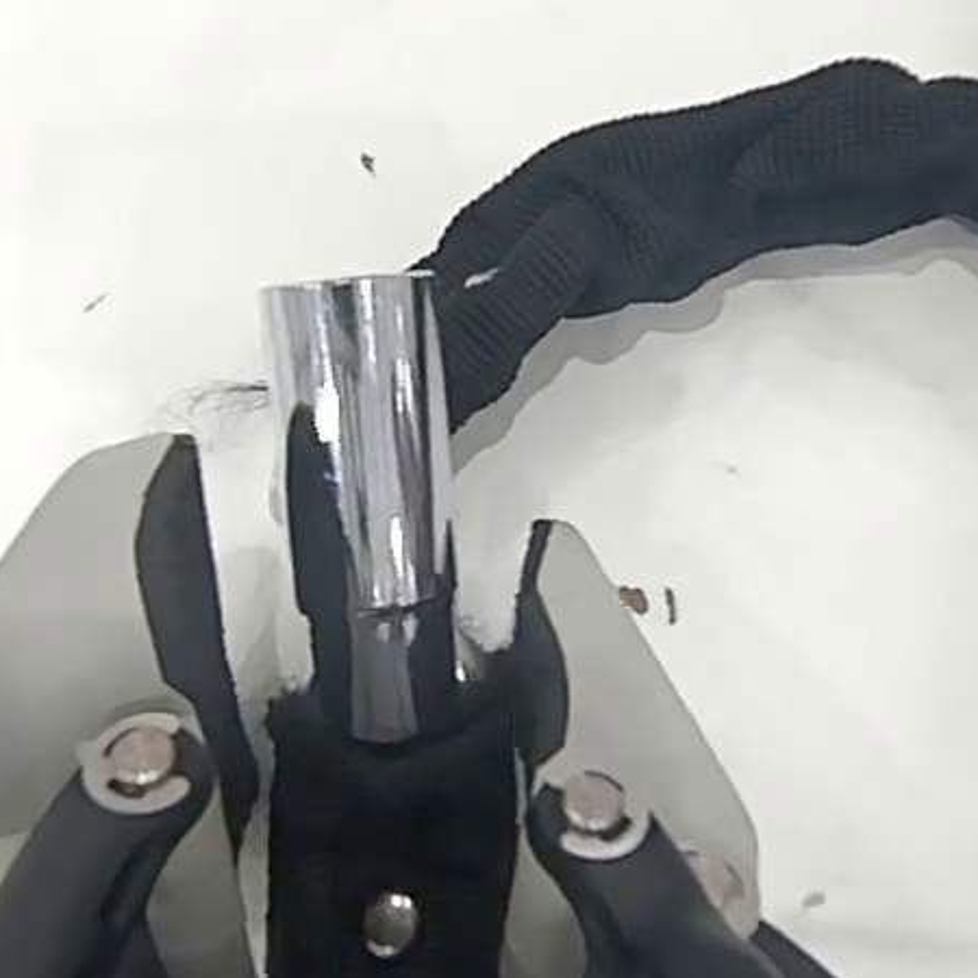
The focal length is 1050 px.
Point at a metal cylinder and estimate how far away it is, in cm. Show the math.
Pixel: (353, 344)
Opposite edges: (347, 280), (394, 742)
Apparent size = √((394 − 347)² + (742 − 280)²) = 464 px
True size ≈ 4.8 cm
Distance from the camera = focal length × true size ÷ apparent size = 1050 × 4.8 ÷ 464 = 10.9 cm
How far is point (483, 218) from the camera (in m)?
0.134
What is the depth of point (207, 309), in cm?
15.2
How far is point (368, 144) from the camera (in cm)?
15.6
